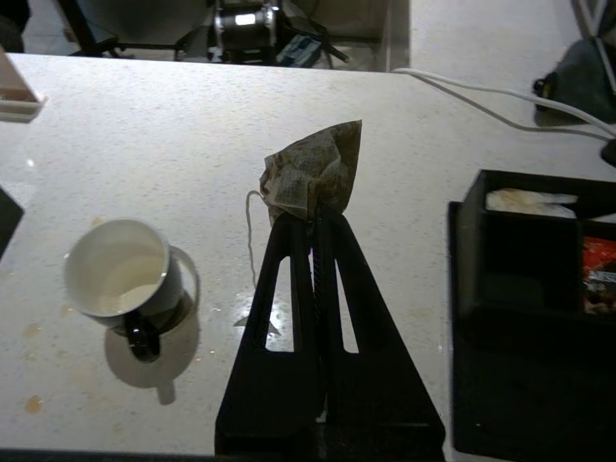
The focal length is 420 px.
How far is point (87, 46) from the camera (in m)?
1.510
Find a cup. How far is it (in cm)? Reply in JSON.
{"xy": [122, 275], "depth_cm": 40.0}
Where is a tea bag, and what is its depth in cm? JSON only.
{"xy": [309, 169], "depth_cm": 11.8}
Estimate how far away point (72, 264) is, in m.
0.347
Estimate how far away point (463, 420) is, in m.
0.338
